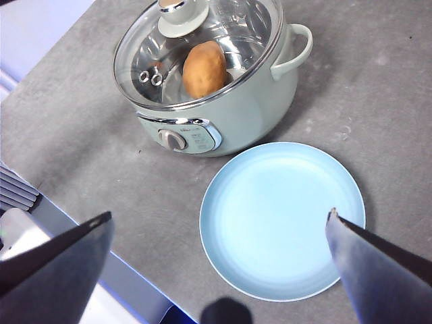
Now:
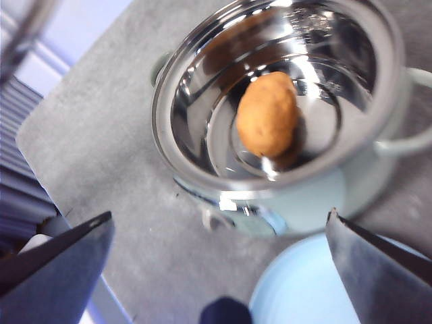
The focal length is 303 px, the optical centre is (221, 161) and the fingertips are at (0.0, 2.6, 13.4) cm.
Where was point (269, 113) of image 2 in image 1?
[205, 65]
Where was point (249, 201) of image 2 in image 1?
[196, 115]
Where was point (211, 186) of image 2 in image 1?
[166, 107]
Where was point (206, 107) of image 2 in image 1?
[160, 73]
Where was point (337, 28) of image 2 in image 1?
[245, 11]
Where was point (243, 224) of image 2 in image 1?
[192, 140]
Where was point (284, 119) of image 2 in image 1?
[216, 71]
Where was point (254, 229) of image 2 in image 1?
[201, 144]
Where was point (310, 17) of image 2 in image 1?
[229, 3]
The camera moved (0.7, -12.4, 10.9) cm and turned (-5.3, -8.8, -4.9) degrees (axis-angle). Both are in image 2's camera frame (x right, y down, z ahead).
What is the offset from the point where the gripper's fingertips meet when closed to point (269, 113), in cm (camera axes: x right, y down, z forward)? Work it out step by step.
In image 1: (205, 65)
Lens distortion: small
Corrected for the turn = (205, 65) rotated by (5.3, 8.8, 4.9) degrees = (262, 33)
Shift in y = 33 − 113 = -80 px
Pixels from centre = 33 − 161 = -128 px
Depth = (focal length × move down − pixels from centre × move ahead) ÷ shift = (303 × (-12.4) − (-128) × 10.9) ÷ (-80) = (-3757.2 − (-1395.2)) ÷ (-80) = -2362 ÷ (-80) = 29.5 cm
Right of the camera = (x − centre x) × depth ÷ focal length = (269 − 221) × 29.5 ÷ 303 = 4.7 cm
Down from the camera = (y − centre y) × depth ÷ focal length = (113 − 161) × 29.5 ÷ 303 = -4.7 cm
Offset = (right, down, depth) − fingertips = (4.7, -4.7, 29.5) − (0.0, 2.6, 13.4) = (4.7, -7.3, 16.1) cm
Would the fingertips close on that exact spot? no
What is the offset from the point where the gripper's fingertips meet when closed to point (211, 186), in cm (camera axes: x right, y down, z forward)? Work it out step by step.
In image 1: (166, 107)
Lens distortion: small
Corrected for the turn = (166, 107) rotated by (5.3, 8.8, 4.9) degrees = (218, 76)
Shift in y = 76 − 186 = -110 px
Pixels from centre = 76 − 161 = -85 px
Depth = (focal length × move down − pixels from centre × move ahead) ÷ shift = (303 × (-12.4) − (-85) × 10.9) ÷ (-110) = (-3757.2 − (-926.5)) ÷ (-110) = -2830.7 ÷ (-110) = 25.7 cm
Right of the camera = (x − centre x) × depth ÷ focal length = (211 − 221) × 25.7 ÷ 303 = -0.8 cm
Down from the camera = (y − centre y) × depth ÷ focal length = (186 − 161) × 25.7 ÷ 303 = 2.1 cm
Offset = (right, down, depth) − fingertips = (-0.8, 2.1, 25.7) − (0.0, 2.6, 13.4) = (-0.8, -0.5, 12.3) cm
Would the fingertips close on that exact spot? no
